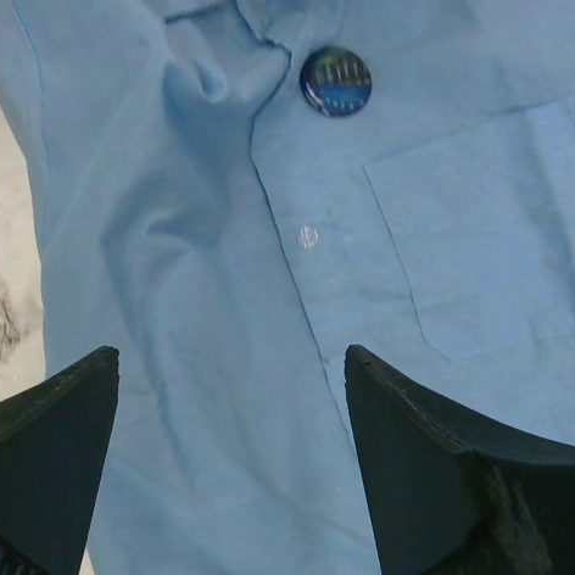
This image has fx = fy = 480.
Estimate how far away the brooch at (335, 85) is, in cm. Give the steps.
Actual size ≈ 4.2 cm
Opposite edges: (335, 46), (335, 116)
Size in pixels = 116 - 46 = 70 px
Distance = focal length * actual size / size in pixels = 480 * 4.2 / 70 = 28.8 cm
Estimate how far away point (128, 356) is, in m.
0.234
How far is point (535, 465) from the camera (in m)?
0.051
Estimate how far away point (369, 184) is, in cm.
27.0
